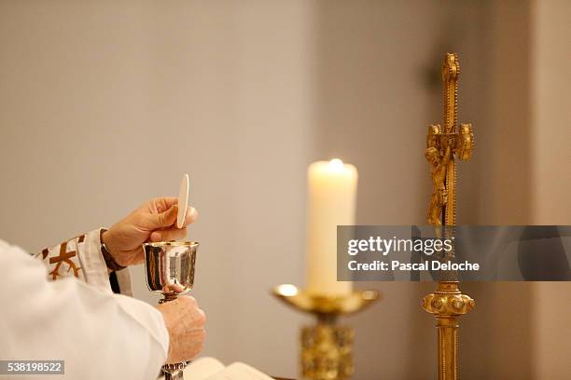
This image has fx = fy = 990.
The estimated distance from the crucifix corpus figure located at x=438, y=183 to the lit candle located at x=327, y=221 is 1.9 ft.
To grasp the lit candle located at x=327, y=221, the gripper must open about 0.2 ft.
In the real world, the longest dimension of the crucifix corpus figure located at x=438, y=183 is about 0.4 ft.
